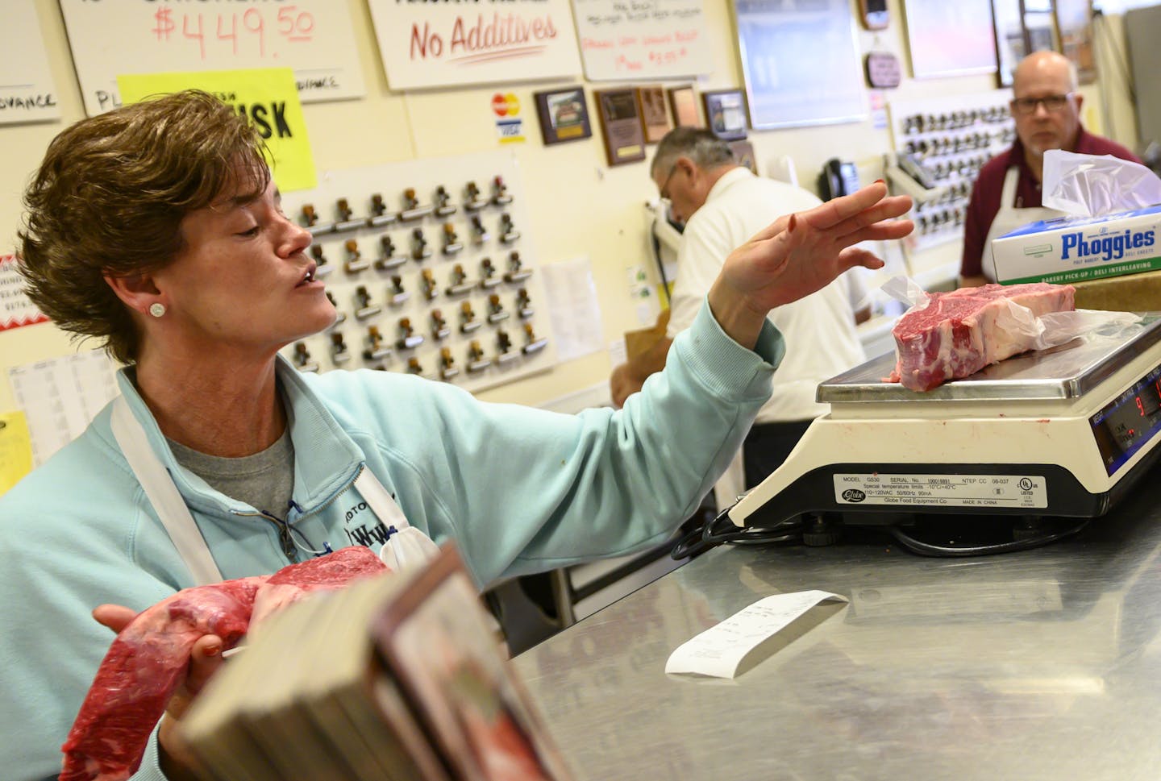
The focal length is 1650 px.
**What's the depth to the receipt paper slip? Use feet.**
Along the camera's viewing axis, the receipt paper slip is 4.8 feet out.

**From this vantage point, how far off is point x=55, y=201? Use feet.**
The depth of point x=55, y=201 is 5.3 feet.

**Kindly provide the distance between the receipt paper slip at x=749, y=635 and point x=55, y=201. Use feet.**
The direct distance between the receipt paper slip at x=749, y=635 and point x=55, y=201 works out to 2.6 feet.

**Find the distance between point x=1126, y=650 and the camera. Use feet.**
In this image, the depth of point x=1126, y=650 is roughly 4.4 feet.

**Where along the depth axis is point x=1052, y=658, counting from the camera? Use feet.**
The distance from the camera to point x=1052, y=658 comes out to 4.5 feet.

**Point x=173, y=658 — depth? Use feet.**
Point x=173, y=658 has a depth from the camera of 4.3 feet.

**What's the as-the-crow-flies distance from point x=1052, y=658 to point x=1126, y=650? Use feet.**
Between point x=1052, y=658 and point x=1126, y=650, the distance is 0.2 feet.

